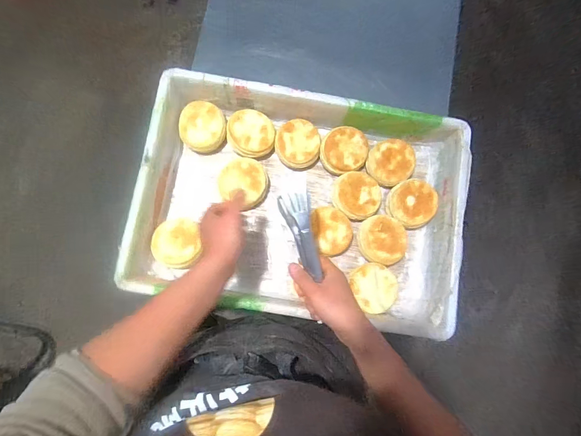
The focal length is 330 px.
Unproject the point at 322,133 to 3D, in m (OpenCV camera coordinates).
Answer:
(0.067, -0.176, 0.697)

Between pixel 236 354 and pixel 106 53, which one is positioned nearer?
pixel 236 354

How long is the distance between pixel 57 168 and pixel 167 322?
1735mm

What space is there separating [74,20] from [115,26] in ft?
0.597

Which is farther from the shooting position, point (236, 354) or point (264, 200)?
point (264, 200)

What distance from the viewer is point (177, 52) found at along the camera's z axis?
5.130 ft

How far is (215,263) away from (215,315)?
12.3 centimetres

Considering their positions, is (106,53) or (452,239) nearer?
(452,239)

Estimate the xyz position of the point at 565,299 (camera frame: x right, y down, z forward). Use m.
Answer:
(0.423, 0.124, 0.512)

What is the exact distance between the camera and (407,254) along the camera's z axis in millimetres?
703

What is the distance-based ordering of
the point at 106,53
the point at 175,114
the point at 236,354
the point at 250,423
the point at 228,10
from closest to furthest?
the point at 250,423 < the point at 236,354 < the point at 175,114 < the point at 228,10 < the point at 106,53

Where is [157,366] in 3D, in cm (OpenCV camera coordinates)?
(-14.7, 16.5, 37.0)

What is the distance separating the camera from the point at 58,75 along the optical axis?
1660 millimetres

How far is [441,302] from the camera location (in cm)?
60.7

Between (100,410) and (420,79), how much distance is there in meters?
0.861

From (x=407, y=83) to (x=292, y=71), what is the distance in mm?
286

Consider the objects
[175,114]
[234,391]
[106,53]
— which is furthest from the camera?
[106,53]

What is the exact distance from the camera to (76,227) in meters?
1.833

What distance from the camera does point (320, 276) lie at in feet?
1.695

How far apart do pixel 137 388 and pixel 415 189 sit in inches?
22.84

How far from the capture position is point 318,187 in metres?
0.711

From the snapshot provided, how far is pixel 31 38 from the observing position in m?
1.562

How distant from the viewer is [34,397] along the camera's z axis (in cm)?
29.3
